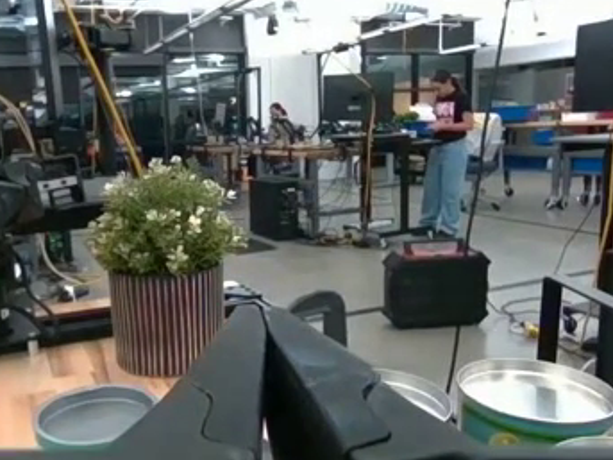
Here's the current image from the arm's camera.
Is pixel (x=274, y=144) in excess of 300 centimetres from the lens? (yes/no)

yes

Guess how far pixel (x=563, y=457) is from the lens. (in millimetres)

38 millimetres

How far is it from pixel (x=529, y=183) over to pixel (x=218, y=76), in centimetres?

323.6 centimetres

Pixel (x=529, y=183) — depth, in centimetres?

611.4 centimetres

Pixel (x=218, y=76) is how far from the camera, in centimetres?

519.1 centimetres

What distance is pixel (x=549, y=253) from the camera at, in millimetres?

4423 millimetres

